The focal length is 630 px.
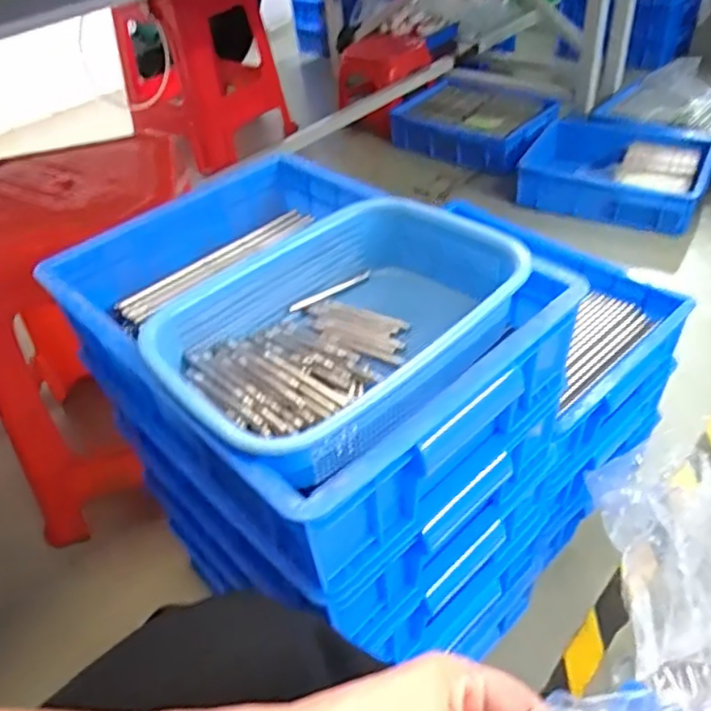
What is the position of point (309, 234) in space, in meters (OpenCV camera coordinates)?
(-0.043, -0.111, 0.581)

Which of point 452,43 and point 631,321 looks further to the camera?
point 452,43

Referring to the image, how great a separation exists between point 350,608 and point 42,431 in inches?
23.27

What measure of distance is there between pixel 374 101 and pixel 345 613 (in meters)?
1.672

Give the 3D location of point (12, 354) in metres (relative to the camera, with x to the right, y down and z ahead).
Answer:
(-0.429, -0.002, 0.793)

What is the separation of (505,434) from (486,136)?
139.4cm

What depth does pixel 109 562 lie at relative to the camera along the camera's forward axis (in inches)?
40.66

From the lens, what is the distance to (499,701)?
0.279 metres

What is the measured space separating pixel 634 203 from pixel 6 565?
1.429 m

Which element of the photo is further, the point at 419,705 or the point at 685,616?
the point at 685,616

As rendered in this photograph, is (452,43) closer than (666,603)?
No

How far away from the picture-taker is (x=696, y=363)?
111.0 cm

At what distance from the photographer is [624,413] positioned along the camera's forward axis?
2.578 feet

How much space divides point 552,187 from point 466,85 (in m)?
0.664

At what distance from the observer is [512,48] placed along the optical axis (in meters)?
2.190

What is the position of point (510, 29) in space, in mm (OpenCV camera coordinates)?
(557, -1173, 2282)

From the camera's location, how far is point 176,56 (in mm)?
2071

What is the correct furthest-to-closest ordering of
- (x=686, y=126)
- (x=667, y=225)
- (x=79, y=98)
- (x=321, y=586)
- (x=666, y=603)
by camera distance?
1. (x=79, y=98)
2. (x=686, y=126)
3. (x=667, y=225)
4. (x=666, y=603)
5. (x=321, y=586)

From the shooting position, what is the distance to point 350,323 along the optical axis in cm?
56.7

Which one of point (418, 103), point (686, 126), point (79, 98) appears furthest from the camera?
point (79, 98)

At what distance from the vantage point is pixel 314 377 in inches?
19.94

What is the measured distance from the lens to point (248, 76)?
2.035 m

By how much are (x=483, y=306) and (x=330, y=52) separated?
2.164 meters
